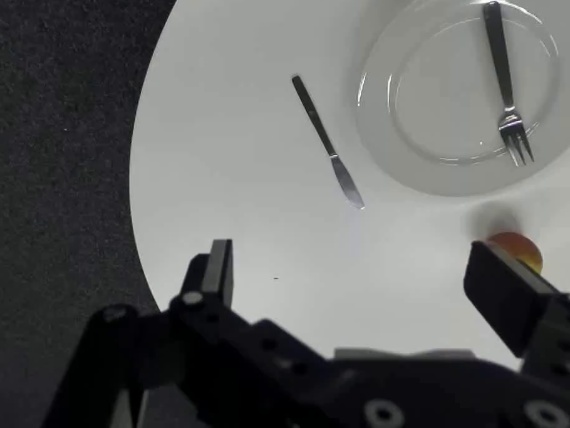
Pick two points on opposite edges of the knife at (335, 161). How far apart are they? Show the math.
Physical size ≈ 20.0 cm
Opposite edges: (292, 77), (360, 209)
Size in the image = √((360 - 292)² + (209 - 77)²) = 148 px
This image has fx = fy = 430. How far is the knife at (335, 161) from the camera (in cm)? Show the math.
Depth = focal length × physical size / size in the image = 430 × 20.0 / 148 = 58.1 cm
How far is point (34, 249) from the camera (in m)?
1.680
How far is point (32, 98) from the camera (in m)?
1.354
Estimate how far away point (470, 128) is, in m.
0.503
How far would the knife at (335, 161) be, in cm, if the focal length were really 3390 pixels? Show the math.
Depth = focal length × physical size / size in the image = 3390 × 20.0 / 148 = 458.1 cm
